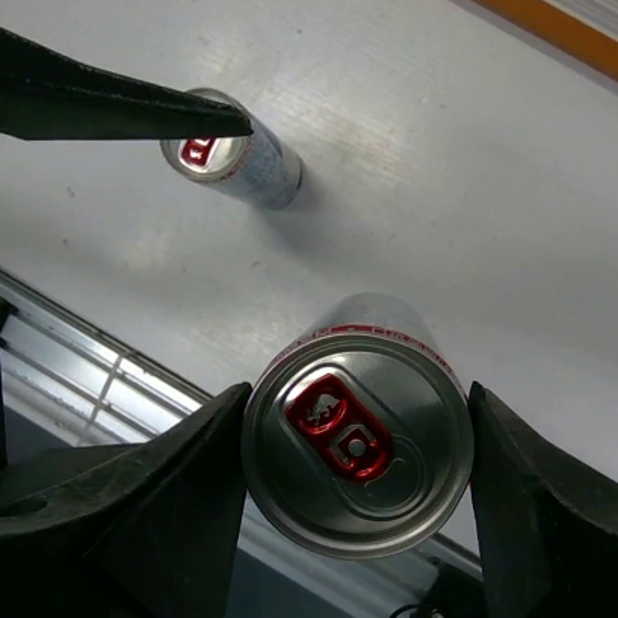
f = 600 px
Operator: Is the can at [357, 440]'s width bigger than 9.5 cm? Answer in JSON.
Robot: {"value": false}
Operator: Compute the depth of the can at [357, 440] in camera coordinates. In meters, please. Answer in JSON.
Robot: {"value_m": 0.126}
